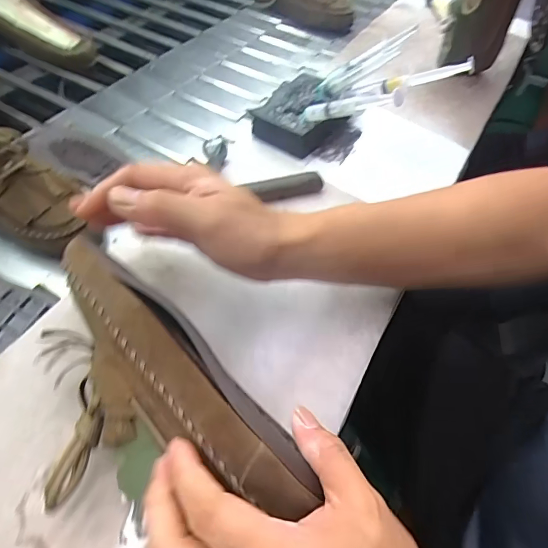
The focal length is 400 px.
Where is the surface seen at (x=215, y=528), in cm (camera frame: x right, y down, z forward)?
(-2.6, 11.1, 17.6)

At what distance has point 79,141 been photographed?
1.794 feet

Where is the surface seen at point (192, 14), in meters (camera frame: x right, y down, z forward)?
(-0.174, -0.551, 0.855)

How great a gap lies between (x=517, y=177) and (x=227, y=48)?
63.4cm

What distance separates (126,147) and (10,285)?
9.42 inches

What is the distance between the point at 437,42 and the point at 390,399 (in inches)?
25.20

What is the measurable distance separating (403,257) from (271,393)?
145 millimetres

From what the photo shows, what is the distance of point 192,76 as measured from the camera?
68.9cm

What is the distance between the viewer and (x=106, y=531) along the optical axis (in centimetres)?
24.8

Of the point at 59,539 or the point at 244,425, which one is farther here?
the point at 59,539

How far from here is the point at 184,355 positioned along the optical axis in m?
0.236

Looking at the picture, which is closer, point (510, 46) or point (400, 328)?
point (400, 328)

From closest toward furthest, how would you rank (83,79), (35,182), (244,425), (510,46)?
(244,425) → (35,182) → (83,79) → (510,46)

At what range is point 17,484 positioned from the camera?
0.262m

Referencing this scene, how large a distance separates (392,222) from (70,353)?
24.6 centimetres

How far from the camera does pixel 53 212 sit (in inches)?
16.32

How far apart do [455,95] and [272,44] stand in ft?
1.194

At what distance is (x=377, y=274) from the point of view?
0.313 meters

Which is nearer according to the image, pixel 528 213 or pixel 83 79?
pixel 528 213

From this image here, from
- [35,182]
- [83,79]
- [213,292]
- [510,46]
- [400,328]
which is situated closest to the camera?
[213,292]

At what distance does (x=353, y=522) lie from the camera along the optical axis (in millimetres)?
191

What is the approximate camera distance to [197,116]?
616mm

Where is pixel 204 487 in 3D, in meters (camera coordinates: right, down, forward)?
(-0.033, 0.100, 0.189)
